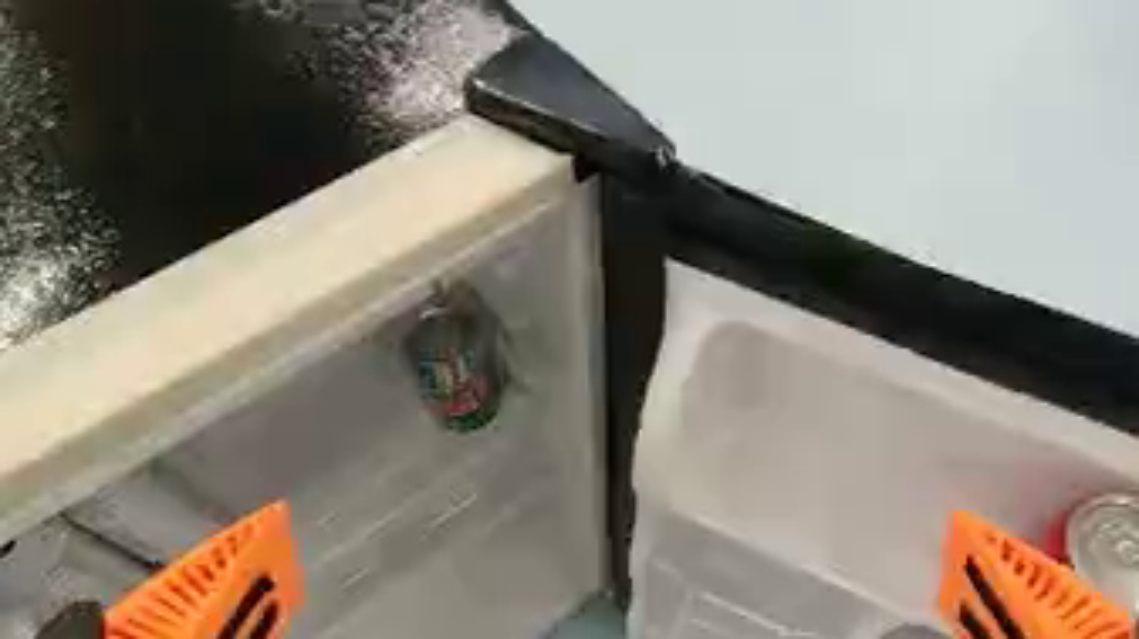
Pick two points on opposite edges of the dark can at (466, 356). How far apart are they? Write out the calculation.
Actual size: about 7.4 cm
Edges: (413, 374), (503, 345)
Apparent size = sqrt((503 - 413)^2 + (374 - 345)^2) = 95 px
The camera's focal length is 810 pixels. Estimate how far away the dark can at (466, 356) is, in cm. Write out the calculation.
Distance = focal length * actual size / apparent size = 810 * 7.4 / 95 = 63.1 cm
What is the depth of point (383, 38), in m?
0.386
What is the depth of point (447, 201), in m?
0.334
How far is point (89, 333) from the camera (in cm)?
30.4
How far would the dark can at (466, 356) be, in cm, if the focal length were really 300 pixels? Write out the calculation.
Distance = focal length * actual size / apparent size = 300 * 7.4 / 95 = 23.4 cm
